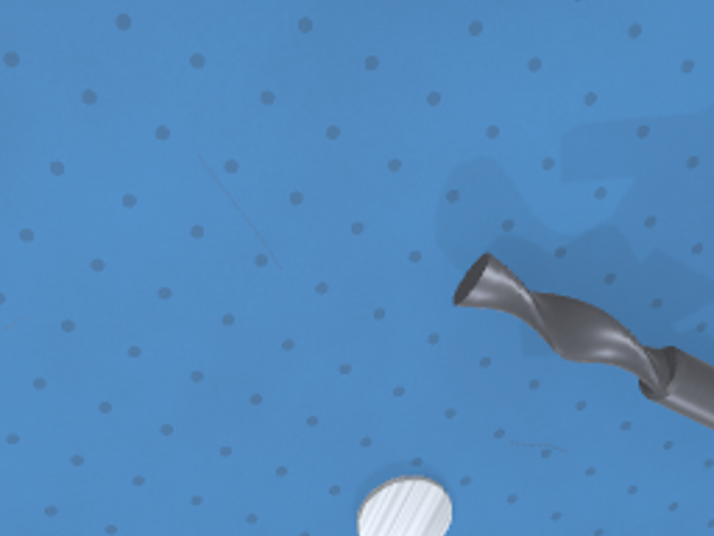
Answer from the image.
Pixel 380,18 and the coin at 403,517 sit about 104 mm from each other.
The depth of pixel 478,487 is 203 mm.
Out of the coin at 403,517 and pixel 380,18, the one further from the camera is the coin at 403,517.
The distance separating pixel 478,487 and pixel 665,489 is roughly 47 mm.
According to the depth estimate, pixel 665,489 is 217 mm from the camera.
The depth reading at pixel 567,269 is 187 mm.
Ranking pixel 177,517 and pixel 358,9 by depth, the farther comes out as pixel 177,517.
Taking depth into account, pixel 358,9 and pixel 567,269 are 66 mm apart.
